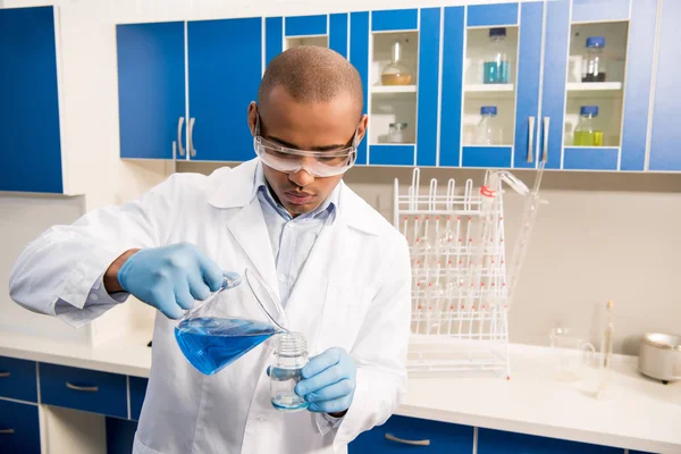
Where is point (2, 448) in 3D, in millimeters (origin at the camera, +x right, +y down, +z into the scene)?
(-1480, 972, 2441)

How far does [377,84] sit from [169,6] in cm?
125

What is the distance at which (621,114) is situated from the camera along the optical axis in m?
1.98

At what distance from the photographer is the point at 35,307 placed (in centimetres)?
110

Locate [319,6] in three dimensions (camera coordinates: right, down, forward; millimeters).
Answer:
(-96, -1007, 2541)

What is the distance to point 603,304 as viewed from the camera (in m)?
2.37

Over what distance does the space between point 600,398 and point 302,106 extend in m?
1.60

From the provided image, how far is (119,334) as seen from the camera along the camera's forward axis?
251 cm

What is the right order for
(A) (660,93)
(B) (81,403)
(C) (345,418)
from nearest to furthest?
(C) (345,418) → (A) (660,93) → (B) (81,403)

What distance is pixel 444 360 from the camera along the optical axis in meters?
2.27

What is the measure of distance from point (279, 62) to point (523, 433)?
1407mm

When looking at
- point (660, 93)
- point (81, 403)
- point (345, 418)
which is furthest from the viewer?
point (81, 403)

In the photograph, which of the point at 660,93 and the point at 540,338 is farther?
the point at 540,338

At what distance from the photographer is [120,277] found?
3.43 ft

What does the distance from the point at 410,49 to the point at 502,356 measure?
1283mm

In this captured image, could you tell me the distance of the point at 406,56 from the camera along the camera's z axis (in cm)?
219

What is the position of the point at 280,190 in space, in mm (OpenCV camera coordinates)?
(-125, -77, 1169)

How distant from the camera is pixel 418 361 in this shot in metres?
2.18

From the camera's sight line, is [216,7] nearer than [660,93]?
No

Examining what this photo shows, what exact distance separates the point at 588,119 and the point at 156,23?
5.91 feet

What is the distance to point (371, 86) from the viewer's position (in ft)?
7.30

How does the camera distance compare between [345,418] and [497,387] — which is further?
[497,387]

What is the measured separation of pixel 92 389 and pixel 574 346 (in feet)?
6.59
